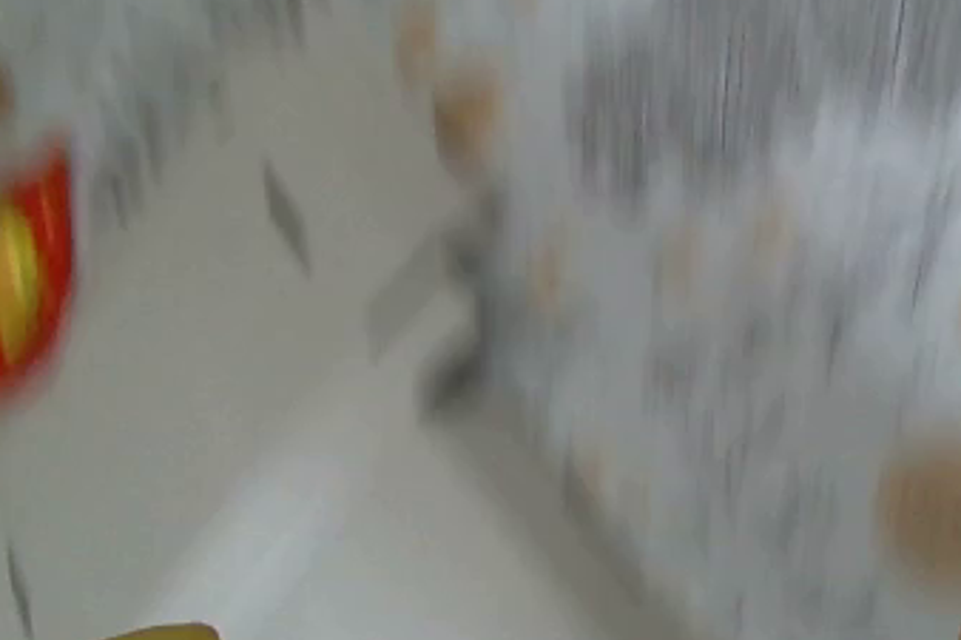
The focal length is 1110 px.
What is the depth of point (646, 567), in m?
0.320
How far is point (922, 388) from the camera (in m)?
0.288
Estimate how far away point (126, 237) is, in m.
0.463
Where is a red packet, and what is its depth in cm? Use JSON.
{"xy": [7, 237], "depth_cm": 47.7}
